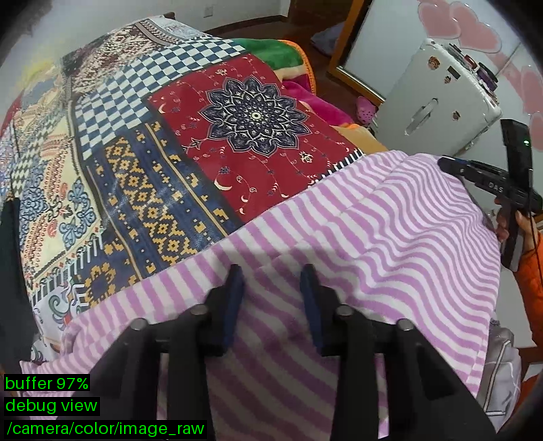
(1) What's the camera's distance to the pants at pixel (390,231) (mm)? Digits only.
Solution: 144
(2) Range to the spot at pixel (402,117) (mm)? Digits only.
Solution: 656
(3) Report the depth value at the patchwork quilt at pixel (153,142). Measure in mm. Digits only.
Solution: 155
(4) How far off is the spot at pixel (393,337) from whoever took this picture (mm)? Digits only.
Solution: 61
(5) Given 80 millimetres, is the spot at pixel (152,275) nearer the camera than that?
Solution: no
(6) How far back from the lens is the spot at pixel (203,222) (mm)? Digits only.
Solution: 147
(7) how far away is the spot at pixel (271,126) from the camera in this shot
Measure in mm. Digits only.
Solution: 199
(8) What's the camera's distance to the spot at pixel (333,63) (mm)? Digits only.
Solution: 961
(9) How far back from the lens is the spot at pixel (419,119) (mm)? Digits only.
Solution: 578
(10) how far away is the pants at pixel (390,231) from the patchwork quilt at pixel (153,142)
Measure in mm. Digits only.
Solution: 213
